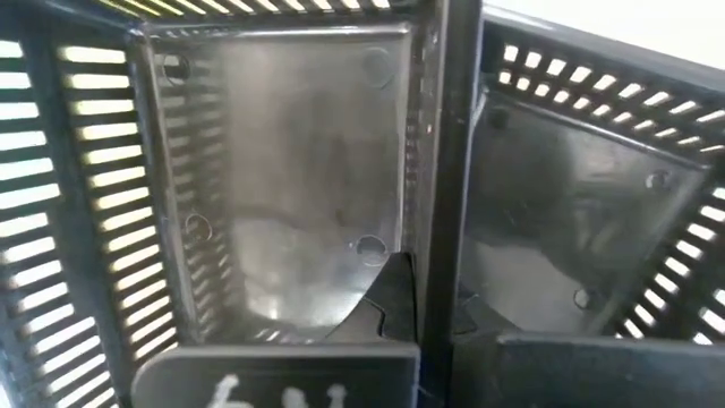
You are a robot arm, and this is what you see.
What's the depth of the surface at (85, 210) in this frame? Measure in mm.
149 mm

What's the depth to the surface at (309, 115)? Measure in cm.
16.2 cm

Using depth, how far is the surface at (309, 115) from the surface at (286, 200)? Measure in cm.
4.1 cm

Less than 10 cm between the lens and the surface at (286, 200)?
nope

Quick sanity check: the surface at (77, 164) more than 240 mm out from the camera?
nope

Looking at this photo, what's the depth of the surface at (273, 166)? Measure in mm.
170 mm

